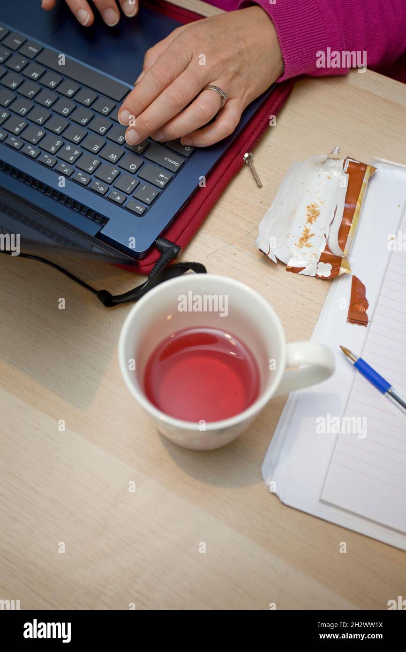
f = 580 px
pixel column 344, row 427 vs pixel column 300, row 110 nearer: Pixel column 344, row 427.
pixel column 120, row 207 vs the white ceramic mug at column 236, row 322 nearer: The white ceramic mug at column 236, row 322.
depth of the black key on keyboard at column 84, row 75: 0.428 m.
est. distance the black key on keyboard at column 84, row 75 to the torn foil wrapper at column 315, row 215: 0.200 m.
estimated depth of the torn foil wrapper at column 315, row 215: 0.403 m.
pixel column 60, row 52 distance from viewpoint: 0.438 m.
